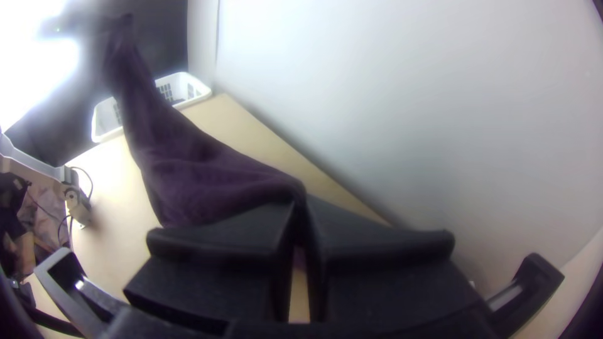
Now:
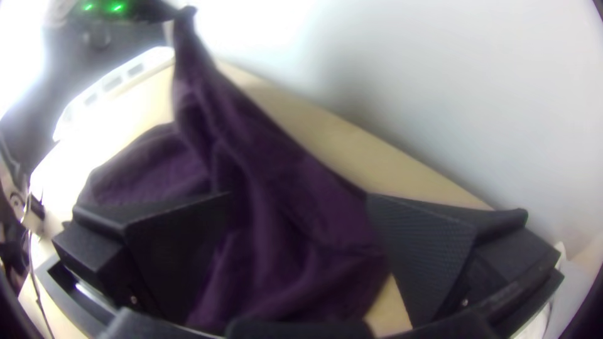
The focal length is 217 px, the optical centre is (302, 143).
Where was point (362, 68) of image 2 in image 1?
[350, 143]
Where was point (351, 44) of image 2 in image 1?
[346, 126]
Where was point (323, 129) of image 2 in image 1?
[317, 183]
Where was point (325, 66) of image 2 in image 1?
[326, 134]
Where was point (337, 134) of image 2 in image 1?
[326, 188]
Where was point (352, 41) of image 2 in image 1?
[347, 124]
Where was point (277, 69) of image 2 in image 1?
[290, 125]
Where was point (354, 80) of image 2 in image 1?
[344, 149]
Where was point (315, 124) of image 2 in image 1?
[313, 179]
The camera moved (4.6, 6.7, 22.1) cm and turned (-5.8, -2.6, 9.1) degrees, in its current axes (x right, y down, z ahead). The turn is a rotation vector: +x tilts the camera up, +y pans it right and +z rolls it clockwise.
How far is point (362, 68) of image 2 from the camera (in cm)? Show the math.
Same point in image 1: (350, 143)
Lens distortion: too large to triangulate
Estimated depth ~ 42.5 cm
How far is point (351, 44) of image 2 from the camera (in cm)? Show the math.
Same point in image 1: (346, 126)
Lens distortion: too large to triangulate
Estimated depth ~ 41.1 cm
